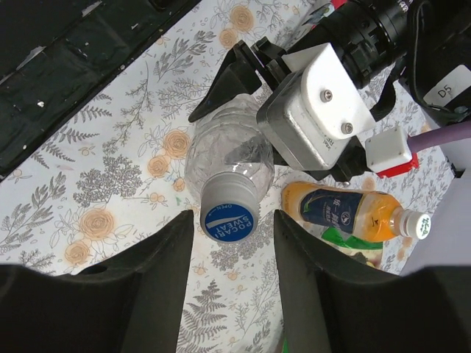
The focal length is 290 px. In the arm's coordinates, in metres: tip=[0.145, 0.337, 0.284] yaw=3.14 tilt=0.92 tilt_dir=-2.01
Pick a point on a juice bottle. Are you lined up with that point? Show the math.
Juice bottle: at (372, 216)
Spot straight below the gripper: (233, 216)
Gap right in the picture ≈ 0.236 m
Gap up in the picture ≈ -0.038 m
Picture right, in the arm's axes = (cos(yaw), sin(yaw)) = (cos(3.14), sin(3.14)) = (-1.000, 0.002)
Picture up, in the arm's axes = (-sin(yaw), cos(yaw)) = (-0.002, -1.000)
Move = gap right × picture right + gap up × picture up = 0.236 × (-1.000, 0.002) + (-0.038) × (-0.002, -1.000) = (-0.236, 0.038) m
Target = tip + move = (0.145, 0.337) + (-0.236, 0.038) = (-0.091, 0.375) m
Length of the move = √((-0.236)² + 0.038²) = 0.239 m
Lined up (within 0.02 m)? 0.239 ≥ 0.02, so no
